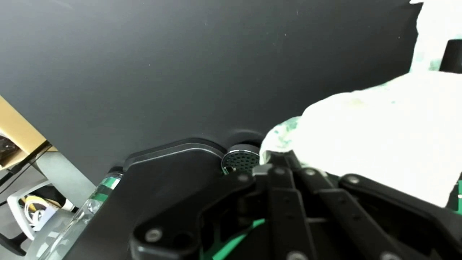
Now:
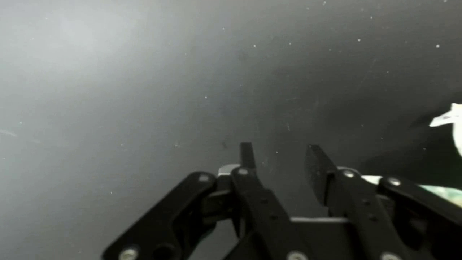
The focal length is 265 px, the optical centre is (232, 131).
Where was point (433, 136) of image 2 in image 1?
[407, 27]
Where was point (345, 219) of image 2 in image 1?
on the gripper
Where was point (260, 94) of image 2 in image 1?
out of view
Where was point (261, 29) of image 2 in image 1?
out of view
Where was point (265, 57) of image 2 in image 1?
out of view
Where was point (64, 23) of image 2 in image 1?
out of view
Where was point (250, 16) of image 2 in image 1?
out of view
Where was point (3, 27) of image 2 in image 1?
out of view
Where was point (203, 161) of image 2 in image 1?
[225, 40]
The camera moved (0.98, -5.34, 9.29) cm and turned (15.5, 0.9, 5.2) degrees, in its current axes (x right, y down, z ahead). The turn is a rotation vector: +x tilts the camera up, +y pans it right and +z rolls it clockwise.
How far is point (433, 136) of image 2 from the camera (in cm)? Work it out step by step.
In image 1: (407, 27)
Lens distortion: small
Without the rotation = (407, 27) rotated by (-15.5, -0.9, -5.2) degrees = (383, 90)
Disparity in x = 383 - 433 = -50 px
Pixels from centre = 383 - 232 = 151 px
Depth = (focal length * move right - pixels from centre * move ahead) / disparity = (265 * 0.98 - 151 * 9.29) / (-50) = (259.7 - 1402.79) / (-50) = -1143.09 / (-50) = 22.9 cm
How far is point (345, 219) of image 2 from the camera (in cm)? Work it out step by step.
In image 1: it moves with the camera, so can't triangulate
Depth by eye: about 9.8 cm
